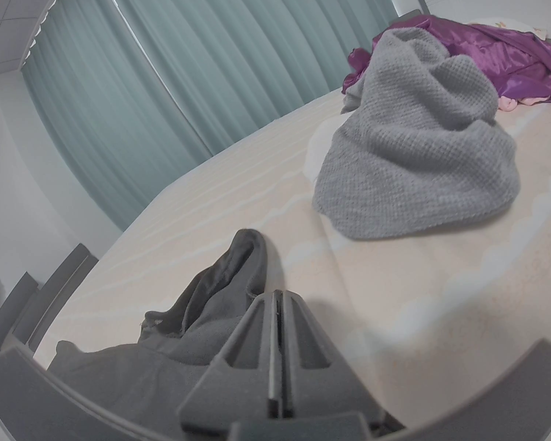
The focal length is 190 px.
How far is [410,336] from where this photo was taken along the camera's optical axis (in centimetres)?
7.3

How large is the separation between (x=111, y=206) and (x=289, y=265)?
245.1 centimetres

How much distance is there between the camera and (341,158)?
0.14 meters

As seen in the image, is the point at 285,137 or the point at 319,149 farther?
the point at 285,137

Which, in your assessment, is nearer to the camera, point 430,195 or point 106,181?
point 430,195

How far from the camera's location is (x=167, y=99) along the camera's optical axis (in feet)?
3.66

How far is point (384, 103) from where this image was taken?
0.343ft

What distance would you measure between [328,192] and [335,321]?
0.10 m

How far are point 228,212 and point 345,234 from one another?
196 millimetres

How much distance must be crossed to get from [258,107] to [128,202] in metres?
1.66

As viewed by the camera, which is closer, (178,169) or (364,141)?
(364,141)

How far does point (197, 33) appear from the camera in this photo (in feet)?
2.75

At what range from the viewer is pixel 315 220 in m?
0.17

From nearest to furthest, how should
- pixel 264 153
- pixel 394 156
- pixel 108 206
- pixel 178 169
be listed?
1. pixel 394 156
2. pixel 264 153
3. pixel 178 169
4. pixel 108 206

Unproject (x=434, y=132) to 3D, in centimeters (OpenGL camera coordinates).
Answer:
(9.0, 4.6, -7.9)

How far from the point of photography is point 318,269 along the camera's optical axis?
13.4 cm

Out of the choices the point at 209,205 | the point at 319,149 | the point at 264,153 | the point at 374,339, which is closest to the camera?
the point at 374,339

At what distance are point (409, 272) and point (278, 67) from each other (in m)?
1.37

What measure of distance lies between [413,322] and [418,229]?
0.169 ft

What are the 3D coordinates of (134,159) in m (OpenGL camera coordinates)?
(-1.273, 0.516, -1.409)

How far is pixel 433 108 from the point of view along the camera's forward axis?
91mm

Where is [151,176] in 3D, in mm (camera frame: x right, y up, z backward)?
(-1133, 379, -1506)

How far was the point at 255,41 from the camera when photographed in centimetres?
89.3
